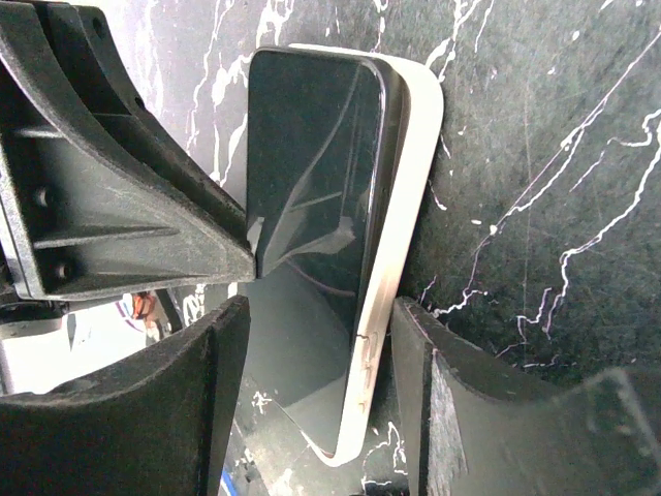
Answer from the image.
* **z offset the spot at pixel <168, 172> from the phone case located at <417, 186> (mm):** 57
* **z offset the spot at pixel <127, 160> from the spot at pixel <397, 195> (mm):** 33
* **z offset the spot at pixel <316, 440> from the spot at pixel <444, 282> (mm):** 41
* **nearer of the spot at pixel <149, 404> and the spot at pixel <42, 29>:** spot at pixel <149, 404>
